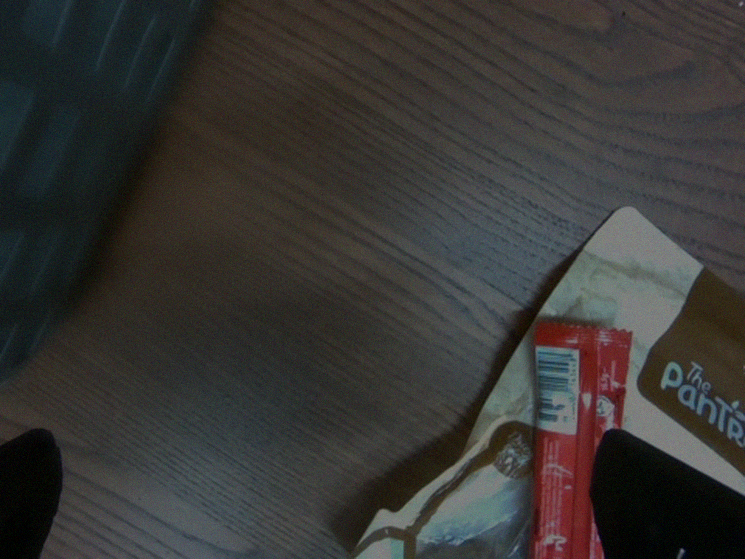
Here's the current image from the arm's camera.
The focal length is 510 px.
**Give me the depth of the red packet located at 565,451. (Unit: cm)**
19.5

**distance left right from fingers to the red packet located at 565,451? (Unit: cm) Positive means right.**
9.7

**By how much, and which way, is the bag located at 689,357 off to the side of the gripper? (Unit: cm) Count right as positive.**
15.0

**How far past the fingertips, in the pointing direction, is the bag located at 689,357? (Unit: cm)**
9.6

